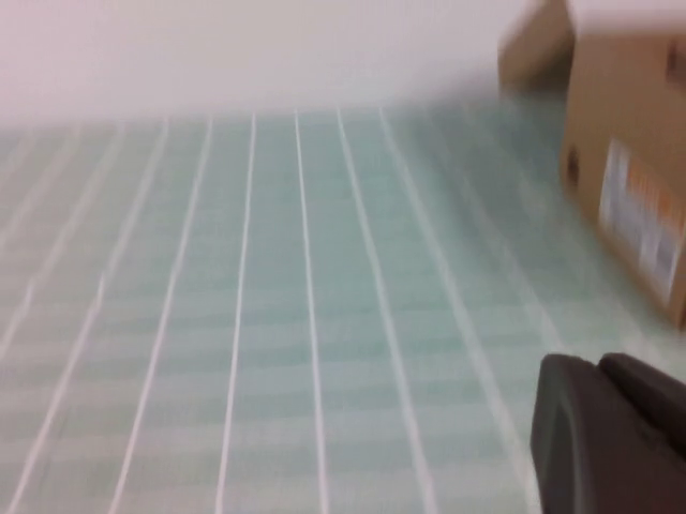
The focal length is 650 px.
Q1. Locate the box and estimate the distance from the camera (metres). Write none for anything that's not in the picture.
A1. (627,162), 0.42 meters

